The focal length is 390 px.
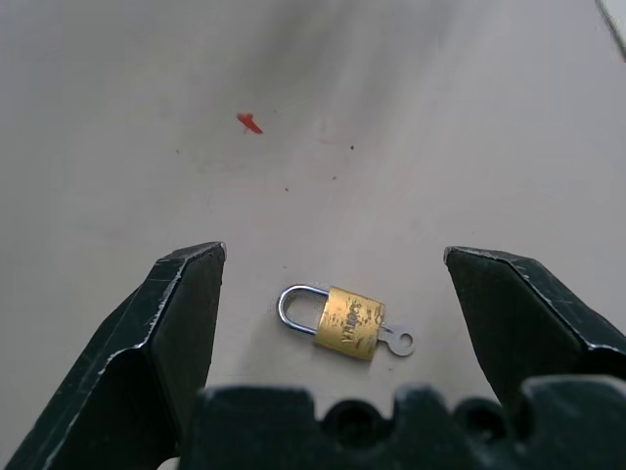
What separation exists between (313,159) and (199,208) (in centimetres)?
5.7

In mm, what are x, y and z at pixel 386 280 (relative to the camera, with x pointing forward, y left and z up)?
(160, -32, -19)

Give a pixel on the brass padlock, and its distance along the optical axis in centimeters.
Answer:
(344, 320), 14.6 centimeters

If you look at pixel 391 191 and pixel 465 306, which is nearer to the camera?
pixel 465 306

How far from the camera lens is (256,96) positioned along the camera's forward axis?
0.193m

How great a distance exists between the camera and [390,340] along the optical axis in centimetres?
15.0

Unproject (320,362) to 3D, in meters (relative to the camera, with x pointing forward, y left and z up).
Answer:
(0.146, -0.004, -0.049)

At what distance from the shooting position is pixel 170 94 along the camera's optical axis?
18.8cm

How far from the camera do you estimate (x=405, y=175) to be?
0.182m

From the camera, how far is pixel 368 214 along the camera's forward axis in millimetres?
172

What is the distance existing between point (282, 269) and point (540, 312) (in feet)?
0.347

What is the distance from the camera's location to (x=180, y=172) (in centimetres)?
17.2

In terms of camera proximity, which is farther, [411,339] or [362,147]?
[362,147]

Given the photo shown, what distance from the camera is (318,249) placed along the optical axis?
163mm

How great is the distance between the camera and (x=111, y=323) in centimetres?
6.2

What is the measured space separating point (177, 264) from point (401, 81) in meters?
0.174

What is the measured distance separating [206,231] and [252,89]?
80 millimetres

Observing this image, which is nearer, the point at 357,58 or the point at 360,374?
the point at 360,374
